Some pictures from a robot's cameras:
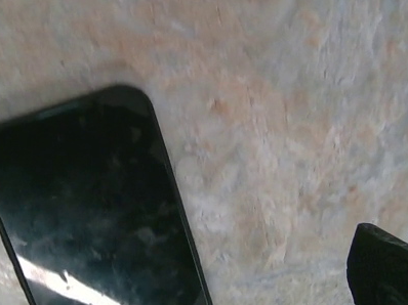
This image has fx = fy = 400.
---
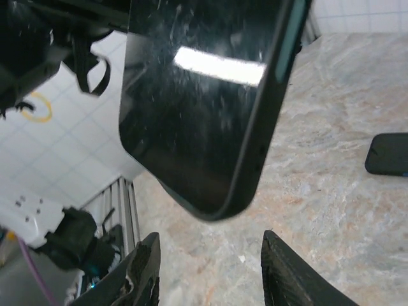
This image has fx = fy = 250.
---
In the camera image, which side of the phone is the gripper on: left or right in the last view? left
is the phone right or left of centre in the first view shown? left
